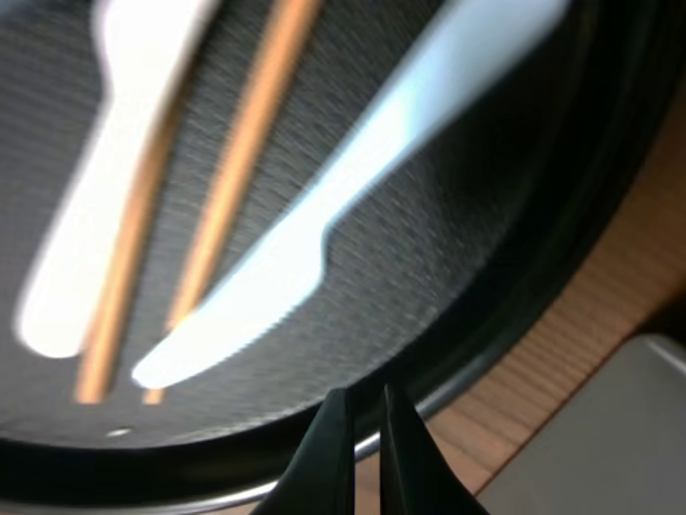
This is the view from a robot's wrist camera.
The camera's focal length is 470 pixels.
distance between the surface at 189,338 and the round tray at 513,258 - 0.109 metres
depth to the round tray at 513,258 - 0.137 metres
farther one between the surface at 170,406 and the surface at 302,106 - The surface at 170,406
